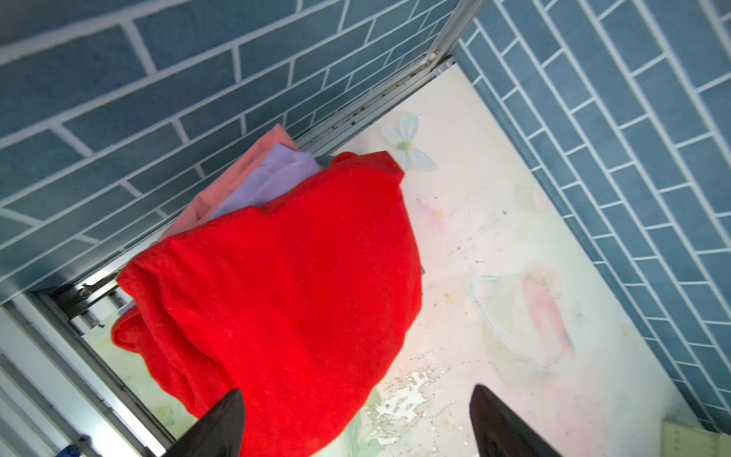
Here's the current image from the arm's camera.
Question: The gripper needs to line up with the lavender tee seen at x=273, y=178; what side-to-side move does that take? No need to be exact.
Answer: Left by 0.08 m

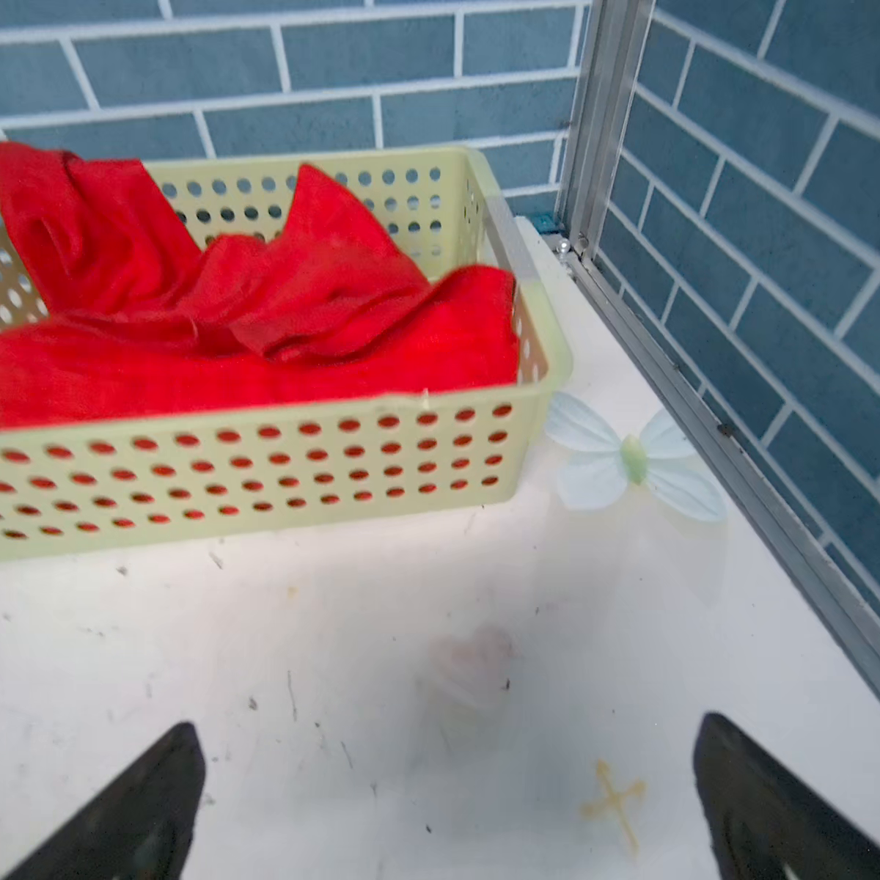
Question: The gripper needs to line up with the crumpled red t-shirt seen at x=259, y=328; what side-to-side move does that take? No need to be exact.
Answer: Left by 0.07 m

